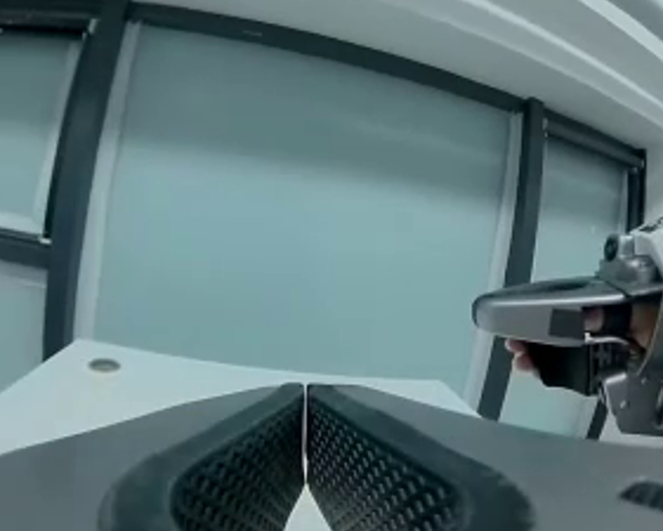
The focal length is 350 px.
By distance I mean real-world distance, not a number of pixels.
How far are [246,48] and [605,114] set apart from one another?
1.605 m

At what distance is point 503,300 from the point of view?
0.244 metres

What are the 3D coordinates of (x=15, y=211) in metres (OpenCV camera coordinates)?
(-1.114, -0.155, 0.980)

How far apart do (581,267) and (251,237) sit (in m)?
1.643

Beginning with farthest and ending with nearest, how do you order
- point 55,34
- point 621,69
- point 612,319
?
point 621,69
point 55,34
point 612,319

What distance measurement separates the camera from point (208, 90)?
110.5 cm

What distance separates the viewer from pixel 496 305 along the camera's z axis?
9.69 inches

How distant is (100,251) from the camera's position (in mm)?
1086

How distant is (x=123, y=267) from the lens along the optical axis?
1.122m

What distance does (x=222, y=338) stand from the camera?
1247mm

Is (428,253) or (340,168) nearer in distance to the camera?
(340,168)

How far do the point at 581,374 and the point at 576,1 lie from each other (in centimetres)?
141.2

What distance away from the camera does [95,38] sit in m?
0.884

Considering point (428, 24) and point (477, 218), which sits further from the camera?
point (477, 218)

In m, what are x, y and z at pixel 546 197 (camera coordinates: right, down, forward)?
(1.020, -0.296, 1.542)

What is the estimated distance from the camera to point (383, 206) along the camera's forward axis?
133.4cm

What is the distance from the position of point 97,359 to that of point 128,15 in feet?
3.707

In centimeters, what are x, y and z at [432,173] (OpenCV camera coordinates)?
(41.0, -36.1, 137.1)

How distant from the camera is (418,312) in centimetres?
143.9

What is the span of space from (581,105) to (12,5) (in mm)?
2352

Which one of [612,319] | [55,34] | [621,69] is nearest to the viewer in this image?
[612,319]

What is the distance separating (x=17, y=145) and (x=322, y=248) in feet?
3.880
